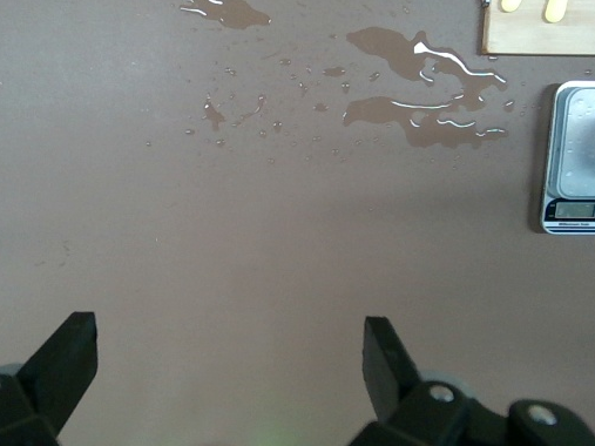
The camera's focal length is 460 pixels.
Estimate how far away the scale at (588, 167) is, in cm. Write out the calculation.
Physical size ≈ 20.6 cm
Edge pixels: (586, 81), (586, 234)
Size in the image = 234 − 81 = 153 px
Depth = focal length × physical size ÷ size in the image = 460 × 20.6 ÷ 153 = 61.9 cm
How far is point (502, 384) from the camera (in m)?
0.67
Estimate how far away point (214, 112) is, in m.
0.60
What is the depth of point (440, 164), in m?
0.62
